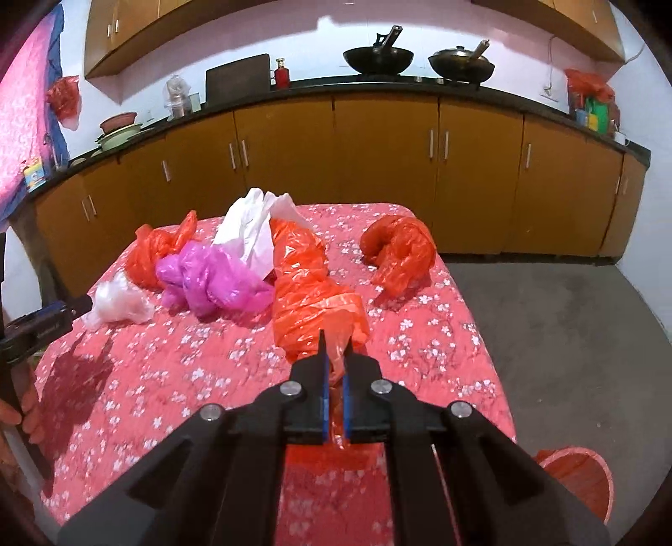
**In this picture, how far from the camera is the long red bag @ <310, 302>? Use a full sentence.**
The depth at the long red bag @ <310, 302> is 137 mm.

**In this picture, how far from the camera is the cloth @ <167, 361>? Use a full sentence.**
The depth at the cloth @ <167, 361> is 195 mm.

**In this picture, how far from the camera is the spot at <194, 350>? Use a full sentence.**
The depth at the spot at <194, 350> is 206 mm.

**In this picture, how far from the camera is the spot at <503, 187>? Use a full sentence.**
The depth at the spot at <503, 187> is 875 mm.

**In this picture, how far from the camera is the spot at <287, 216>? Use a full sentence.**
The depth at the spot at <287, 216> is 279 mm.

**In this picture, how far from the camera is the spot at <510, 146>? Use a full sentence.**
The depth at the spot at <510, 146> is 765 mm.

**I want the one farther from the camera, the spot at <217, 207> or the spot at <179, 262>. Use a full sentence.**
Given the spot at <217, 207> and the spot at <179, 262>, the farther one from the lens is the spot at <217, 207>.

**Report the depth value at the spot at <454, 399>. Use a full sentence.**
As far as I can tell, the spot at <454, 399> is 154 mm from the camera.

